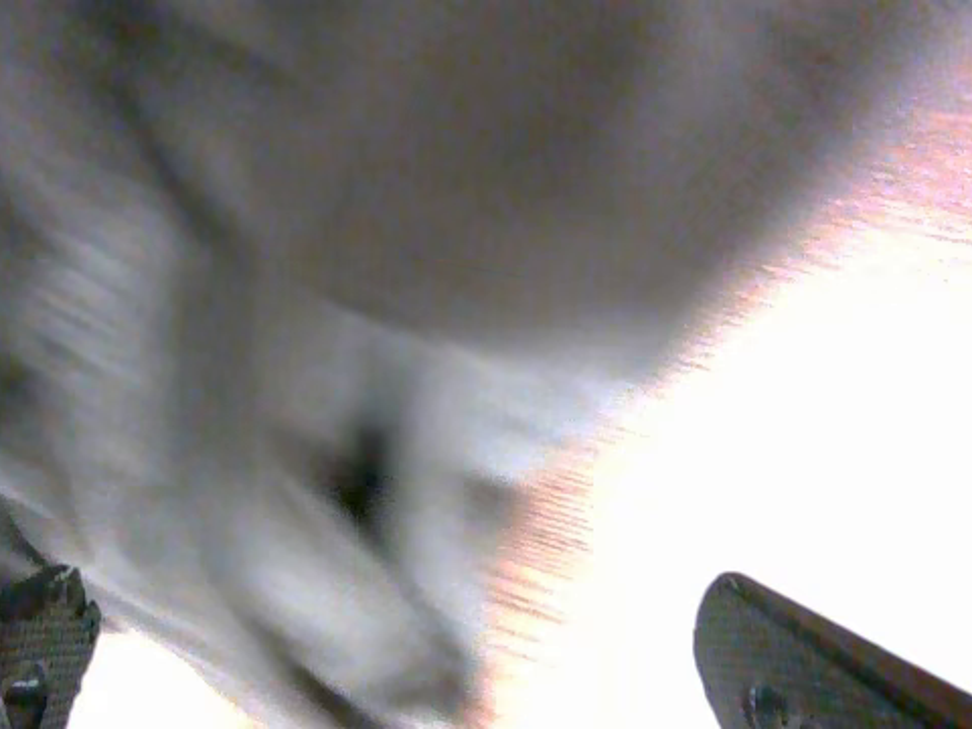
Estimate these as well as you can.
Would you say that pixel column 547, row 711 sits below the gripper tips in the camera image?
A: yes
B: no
A
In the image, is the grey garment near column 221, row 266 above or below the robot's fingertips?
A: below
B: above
B
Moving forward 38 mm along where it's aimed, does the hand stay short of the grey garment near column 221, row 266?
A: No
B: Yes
B
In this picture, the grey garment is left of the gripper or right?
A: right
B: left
B
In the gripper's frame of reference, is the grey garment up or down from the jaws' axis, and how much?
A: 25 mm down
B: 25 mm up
B
